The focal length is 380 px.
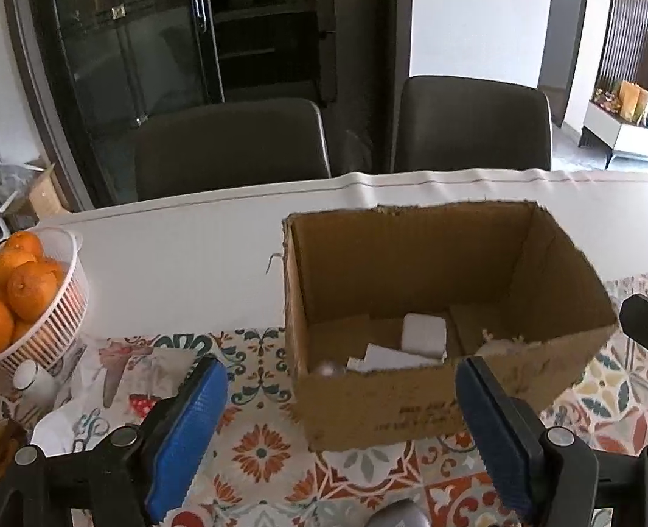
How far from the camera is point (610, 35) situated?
1668 millimetres

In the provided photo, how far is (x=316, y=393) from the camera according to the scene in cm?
21.0

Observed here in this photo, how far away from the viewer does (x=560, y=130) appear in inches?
98.98

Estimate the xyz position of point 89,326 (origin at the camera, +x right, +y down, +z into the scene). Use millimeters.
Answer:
(-310, 81, 418)

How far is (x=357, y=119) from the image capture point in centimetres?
162.0

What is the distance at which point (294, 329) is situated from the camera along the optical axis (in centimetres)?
22.4

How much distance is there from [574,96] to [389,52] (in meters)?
2.020

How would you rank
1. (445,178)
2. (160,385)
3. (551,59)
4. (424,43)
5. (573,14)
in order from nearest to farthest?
(160,385) → (445,178) → (424,43) → (573,14) → (551,59)

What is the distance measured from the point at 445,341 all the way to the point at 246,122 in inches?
19.51

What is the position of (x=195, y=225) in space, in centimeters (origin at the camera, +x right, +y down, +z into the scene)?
(-19.9, -5.9, 55.4)

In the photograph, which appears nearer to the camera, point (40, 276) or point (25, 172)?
point (40, 276)

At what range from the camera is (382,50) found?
4.429 ft

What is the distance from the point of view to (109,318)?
42.7 cm

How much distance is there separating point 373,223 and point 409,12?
3.872 ft

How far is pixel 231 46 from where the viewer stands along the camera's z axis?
2146 mm

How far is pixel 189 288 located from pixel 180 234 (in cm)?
12.0

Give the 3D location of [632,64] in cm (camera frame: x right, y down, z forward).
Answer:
(229.5, -151.6, 178.4)

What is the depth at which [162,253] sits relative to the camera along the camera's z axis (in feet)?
1.676

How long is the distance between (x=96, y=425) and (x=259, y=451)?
15.0cm

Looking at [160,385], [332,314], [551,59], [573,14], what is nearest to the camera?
[160,385]

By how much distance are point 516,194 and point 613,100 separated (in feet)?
7.674

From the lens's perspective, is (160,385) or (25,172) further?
(25,172)

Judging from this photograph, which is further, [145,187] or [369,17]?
[369,17]
